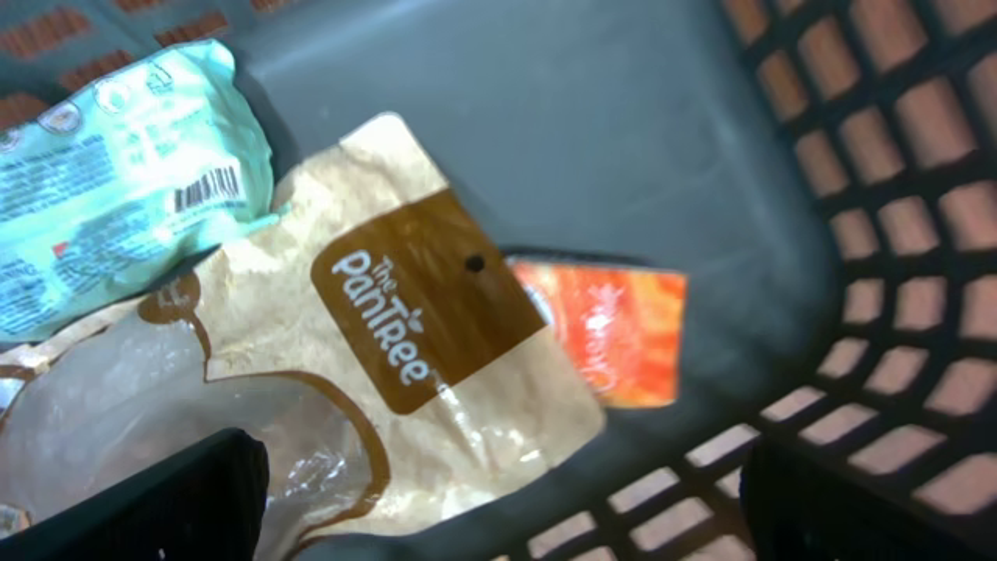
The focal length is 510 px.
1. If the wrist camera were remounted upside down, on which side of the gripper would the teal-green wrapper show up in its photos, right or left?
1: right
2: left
1
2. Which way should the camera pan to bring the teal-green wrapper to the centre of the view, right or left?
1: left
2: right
1
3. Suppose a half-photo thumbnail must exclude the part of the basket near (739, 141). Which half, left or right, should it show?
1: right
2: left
2
